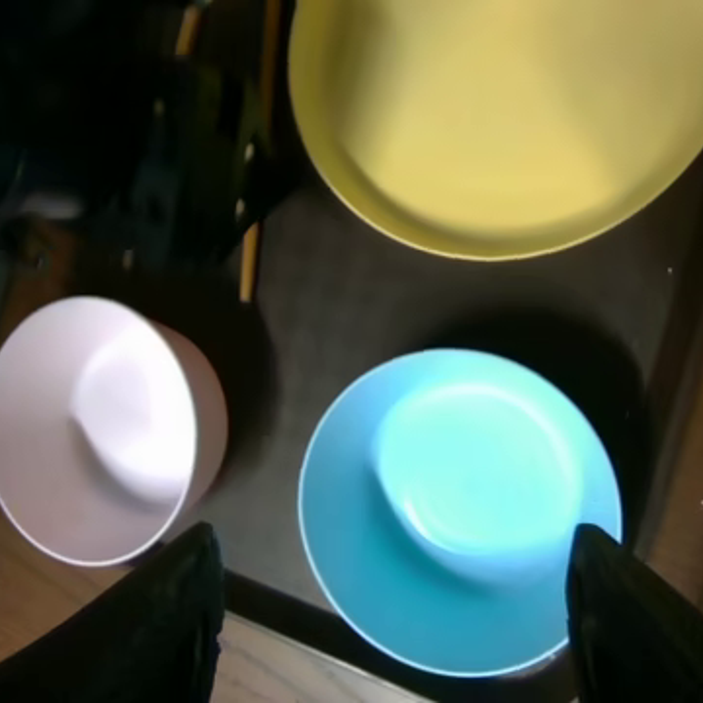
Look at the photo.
Operator: Does a leftward nudge carry the white bowl located at (102, 430) toward the centre or away from the centre of the image?
Robot: away from the centre
Operator: Cutting the print down the middle and keeping only the left piece, would you still have most of the small light-blue bowl located at (463, 510)?
Robot: no
